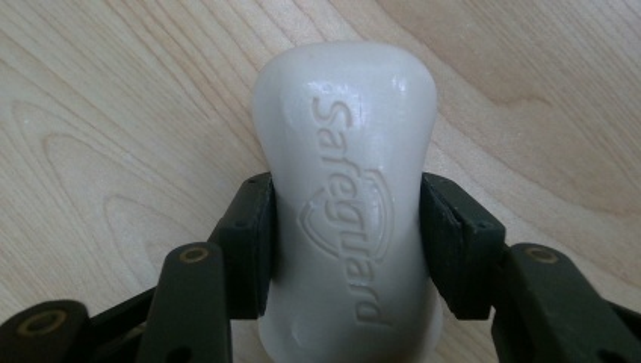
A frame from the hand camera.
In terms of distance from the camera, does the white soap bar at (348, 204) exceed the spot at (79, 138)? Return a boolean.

false

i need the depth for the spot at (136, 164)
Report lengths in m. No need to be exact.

0.11 m

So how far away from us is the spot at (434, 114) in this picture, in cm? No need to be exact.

8 cm

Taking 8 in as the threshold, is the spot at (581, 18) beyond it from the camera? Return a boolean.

false

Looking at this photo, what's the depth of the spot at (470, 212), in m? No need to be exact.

0.07 m

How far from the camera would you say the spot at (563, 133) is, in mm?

109 mm

